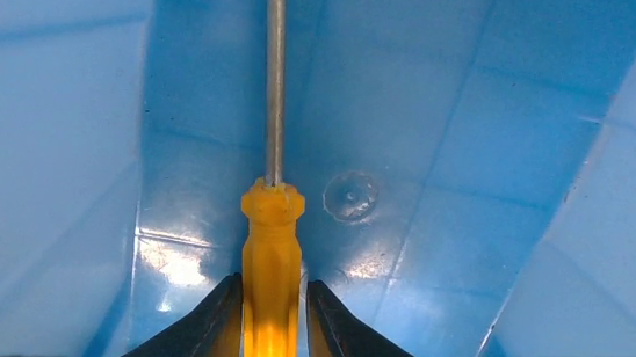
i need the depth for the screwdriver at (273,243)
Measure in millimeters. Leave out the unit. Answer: 129
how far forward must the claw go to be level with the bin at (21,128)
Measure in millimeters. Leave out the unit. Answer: 25
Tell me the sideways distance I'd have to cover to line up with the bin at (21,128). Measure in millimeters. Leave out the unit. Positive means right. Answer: -73
